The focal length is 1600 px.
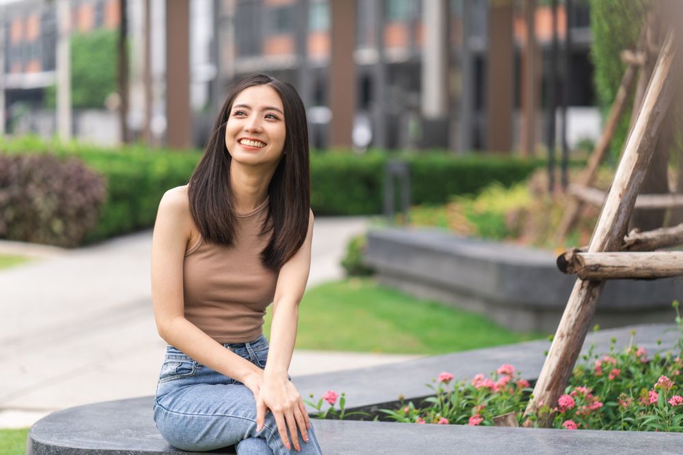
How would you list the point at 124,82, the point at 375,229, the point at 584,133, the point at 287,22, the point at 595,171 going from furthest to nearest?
the point at 287,22
the point at 584,133
the point at 124,82
the point at 375,229
the point at 595,171

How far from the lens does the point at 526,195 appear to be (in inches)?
745

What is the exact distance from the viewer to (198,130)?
6287cm

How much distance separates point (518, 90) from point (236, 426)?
6047 cm

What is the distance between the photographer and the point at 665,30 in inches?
270

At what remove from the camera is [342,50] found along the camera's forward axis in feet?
120

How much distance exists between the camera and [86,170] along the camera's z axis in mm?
21122

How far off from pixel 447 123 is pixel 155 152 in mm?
13446

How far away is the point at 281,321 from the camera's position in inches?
196

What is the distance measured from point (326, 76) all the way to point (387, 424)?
6224cm

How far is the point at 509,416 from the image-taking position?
6.24 m

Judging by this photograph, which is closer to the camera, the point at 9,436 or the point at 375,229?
the point at 9,436

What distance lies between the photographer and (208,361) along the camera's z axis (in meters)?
4.89

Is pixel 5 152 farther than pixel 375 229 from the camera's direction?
Yes

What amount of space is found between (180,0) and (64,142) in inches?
301

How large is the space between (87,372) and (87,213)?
10.6m

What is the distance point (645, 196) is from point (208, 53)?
224ft

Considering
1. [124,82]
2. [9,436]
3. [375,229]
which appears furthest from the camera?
[124,82]

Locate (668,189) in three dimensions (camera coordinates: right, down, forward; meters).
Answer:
(2.00, -0.23, 9.78)

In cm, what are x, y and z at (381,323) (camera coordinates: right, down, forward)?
(34, 83, 1381)

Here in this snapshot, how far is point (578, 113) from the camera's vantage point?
60.9 meters

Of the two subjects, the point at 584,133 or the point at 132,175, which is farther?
the point at 584,133

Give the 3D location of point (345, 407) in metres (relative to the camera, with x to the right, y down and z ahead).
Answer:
(0.02, 0.71, 6.29)
